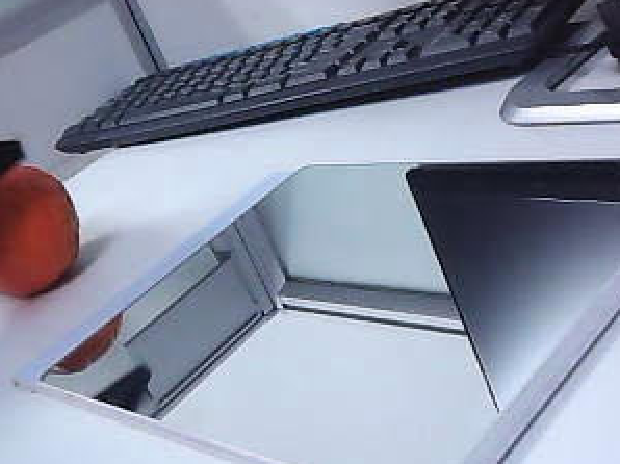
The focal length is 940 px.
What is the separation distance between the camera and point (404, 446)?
29.6cm

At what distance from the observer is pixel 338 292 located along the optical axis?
1.323 feet

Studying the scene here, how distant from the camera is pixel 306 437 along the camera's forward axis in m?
0.32

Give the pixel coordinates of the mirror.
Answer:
(419,325)

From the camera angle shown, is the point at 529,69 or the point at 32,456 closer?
the point at 32,456

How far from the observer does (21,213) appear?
1.715 feet

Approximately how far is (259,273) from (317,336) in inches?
3.10

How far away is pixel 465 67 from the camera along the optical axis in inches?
22.06

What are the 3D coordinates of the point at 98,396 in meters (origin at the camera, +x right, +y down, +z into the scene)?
(-0.091, 0.071, 0.404)

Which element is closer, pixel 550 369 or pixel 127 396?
pixel 550 369

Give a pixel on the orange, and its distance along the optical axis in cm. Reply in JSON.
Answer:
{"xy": [9, 232], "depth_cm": 52.1}

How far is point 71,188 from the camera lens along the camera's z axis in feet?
2.34

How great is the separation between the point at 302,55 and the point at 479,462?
461 millimetres

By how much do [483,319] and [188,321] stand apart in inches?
5.86

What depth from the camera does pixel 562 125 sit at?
1.547 feet

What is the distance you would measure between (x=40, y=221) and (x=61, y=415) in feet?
0.51

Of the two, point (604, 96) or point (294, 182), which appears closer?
point (604, 96)

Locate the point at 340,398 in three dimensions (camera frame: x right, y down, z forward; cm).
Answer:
(1.1, 5.9, 33.4)

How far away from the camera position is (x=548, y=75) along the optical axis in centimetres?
51.6
